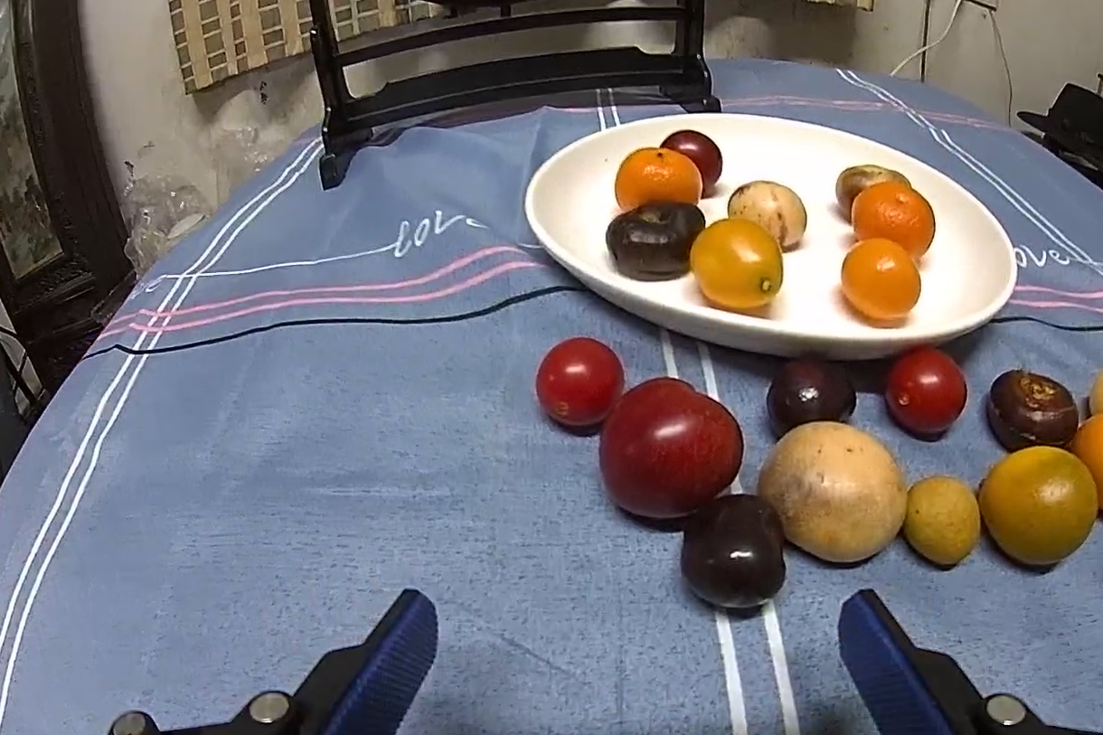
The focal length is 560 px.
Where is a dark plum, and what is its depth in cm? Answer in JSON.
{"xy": [733, 551], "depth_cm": 13.6}
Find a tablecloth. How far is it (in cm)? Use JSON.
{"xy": [275, 457], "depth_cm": 18.7}
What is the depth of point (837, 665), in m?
0.136
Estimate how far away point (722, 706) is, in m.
0.131
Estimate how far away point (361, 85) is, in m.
0.891
